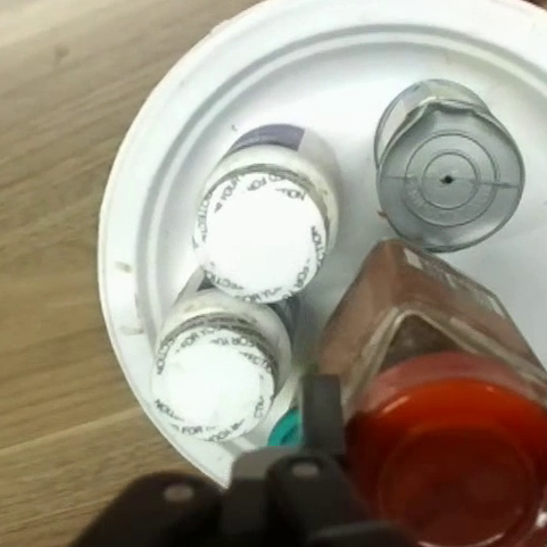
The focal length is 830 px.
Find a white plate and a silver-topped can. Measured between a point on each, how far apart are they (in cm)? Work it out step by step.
White plate: pixel (308, 63), depth ≈ 29.7 cm
Silver-topped can: pixel (449, 159), depth ≈ 25.2 cm
Offset across the image ≈ 6.0 cm
Depth offset = 29.7 − 25.2 = 4.5 cm
Distance = √(offset across the image² + depth offset²) = √(6.0² + 4.5²) = 7.5 cm
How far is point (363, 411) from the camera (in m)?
0.161
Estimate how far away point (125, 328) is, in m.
0.324
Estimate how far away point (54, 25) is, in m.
0.307
